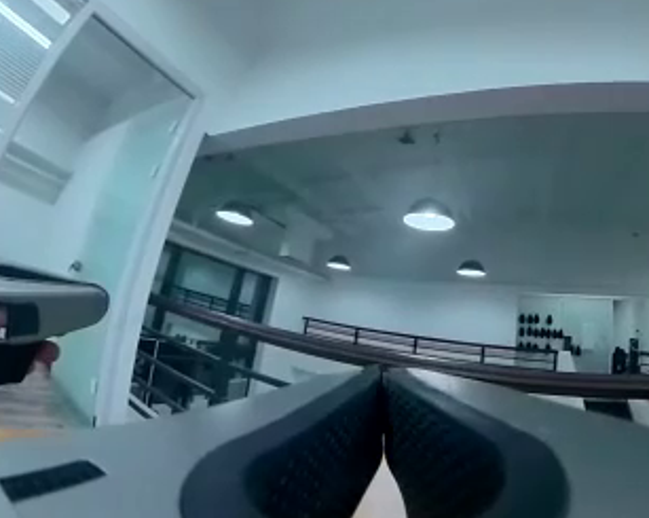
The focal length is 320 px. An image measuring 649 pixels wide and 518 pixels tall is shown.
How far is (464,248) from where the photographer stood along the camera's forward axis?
264.34 inches

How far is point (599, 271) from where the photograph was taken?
5.093 m

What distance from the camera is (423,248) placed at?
7213 millimetres

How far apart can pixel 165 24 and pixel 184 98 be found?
0.568 m

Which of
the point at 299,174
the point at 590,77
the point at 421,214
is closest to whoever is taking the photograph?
the point at 590,77

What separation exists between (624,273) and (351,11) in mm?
6804

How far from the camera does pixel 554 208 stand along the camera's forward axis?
4.447 metres

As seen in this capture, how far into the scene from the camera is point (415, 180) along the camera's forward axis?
4.761 m

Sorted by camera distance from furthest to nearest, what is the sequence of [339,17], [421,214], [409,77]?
1. [421,214]
2. [339,17]
3. [409,77]

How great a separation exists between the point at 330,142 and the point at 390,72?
279.9 centimetres

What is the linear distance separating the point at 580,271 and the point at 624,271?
0.925m

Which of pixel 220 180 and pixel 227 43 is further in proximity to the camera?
pixel 220 180

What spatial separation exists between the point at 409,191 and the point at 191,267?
499.8 centimetres

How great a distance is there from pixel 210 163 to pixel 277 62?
3.659 meters

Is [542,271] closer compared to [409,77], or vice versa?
[409,77]

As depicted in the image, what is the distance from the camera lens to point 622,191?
138.22 inches

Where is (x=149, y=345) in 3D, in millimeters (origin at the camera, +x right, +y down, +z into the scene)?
(-3543, 1789, 6247)

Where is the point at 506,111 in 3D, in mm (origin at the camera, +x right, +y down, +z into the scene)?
(897, -729, 1317)

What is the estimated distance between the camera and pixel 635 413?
4063 mm

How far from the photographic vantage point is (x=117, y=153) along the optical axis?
2724mm

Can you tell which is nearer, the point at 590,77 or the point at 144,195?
the point at 590,77

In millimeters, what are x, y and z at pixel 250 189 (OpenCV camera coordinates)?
(-1455, -1320, 6121)

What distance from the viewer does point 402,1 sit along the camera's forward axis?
5.663 feet
